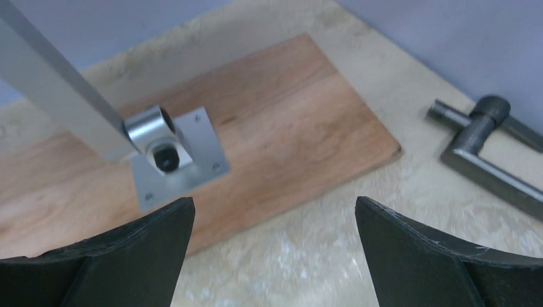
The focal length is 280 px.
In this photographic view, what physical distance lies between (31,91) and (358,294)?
283 millimetres

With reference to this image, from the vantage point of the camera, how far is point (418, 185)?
0.273 meters

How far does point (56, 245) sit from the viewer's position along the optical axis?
27.2 cm

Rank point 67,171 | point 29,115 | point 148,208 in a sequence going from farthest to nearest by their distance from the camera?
1. point 29,115
2. point 67,171
3. point 148,208

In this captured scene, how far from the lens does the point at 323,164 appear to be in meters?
0.287

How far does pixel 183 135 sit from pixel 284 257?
174mm

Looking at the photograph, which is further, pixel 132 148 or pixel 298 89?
pixel 298 89

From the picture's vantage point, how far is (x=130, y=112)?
354 millimetres

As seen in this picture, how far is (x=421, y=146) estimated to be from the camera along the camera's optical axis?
0.294 metres

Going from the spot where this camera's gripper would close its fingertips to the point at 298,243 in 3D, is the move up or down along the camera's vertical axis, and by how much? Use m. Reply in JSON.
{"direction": "down", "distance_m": 0.054}

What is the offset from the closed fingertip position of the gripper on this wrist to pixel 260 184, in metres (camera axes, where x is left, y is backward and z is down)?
(0.014, -0.134, 0.001)

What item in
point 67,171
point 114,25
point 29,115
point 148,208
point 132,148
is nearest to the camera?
point 132,148

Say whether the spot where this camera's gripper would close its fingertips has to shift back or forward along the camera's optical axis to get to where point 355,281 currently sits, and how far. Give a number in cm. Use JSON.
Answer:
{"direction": "forward", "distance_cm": 8.9}

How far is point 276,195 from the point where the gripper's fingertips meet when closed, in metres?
0.128

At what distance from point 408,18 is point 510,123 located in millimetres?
165

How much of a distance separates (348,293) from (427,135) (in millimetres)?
184

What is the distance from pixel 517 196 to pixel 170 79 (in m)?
0.421

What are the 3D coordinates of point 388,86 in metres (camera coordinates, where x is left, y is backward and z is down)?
(-0.137, -0.340, -0.088)

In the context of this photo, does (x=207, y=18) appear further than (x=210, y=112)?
Yes

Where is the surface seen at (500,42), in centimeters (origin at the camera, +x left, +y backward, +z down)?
(-21.3, -26.2, -11.0)

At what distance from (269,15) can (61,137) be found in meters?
0.342

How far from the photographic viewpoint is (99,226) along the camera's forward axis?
277 millimetres

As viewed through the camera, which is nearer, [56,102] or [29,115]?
[56,102]

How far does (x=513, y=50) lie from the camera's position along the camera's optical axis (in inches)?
10.09

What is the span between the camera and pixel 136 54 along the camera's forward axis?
43.3 centimetres

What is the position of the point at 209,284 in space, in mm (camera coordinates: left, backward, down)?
(61, -249, 115)

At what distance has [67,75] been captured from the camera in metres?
0.190
